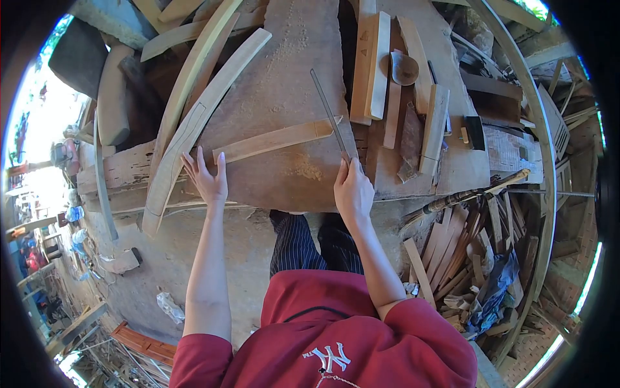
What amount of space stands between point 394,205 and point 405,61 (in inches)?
42.60

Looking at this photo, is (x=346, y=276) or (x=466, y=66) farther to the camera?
(x=466, y=66)

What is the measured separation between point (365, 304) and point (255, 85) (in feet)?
1.909

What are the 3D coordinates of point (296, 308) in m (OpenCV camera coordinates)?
(-0.026, 0.260, 0.421)

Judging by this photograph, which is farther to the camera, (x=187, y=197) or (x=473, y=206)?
(x=473, y=206)

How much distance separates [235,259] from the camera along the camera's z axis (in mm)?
1358

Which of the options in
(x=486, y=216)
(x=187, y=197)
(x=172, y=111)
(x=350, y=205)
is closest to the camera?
(x=350, y=205)

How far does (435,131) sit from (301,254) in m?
0.492

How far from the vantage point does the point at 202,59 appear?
405 mm

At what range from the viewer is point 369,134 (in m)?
0.438

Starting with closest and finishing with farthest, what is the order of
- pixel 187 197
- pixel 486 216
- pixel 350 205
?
pixel 350 205, pixel 187 197, pixel 486 216

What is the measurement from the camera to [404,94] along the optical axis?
39.2 cm

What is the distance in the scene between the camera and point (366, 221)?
0.370 meters

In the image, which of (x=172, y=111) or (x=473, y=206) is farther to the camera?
(x=473, y=206)

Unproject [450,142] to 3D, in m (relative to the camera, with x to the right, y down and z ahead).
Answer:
(0.377, -0.149, 0.410)

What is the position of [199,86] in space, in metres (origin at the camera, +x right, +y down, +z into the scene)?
(-0.305, -0.314, 0.432)

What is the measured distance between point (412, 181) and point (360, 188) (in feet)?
0.553

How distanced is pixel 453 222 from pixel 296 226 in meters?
1.390

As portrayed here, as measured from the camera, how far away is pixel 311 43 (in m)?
0.389

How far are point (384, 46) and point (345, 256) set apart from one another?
0.613m

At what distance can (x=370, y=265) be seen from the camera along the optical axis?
1.211 ft

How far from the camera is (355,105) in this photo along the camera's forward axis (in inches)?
16.02

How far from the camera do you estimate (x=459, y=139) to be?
1.340 feet
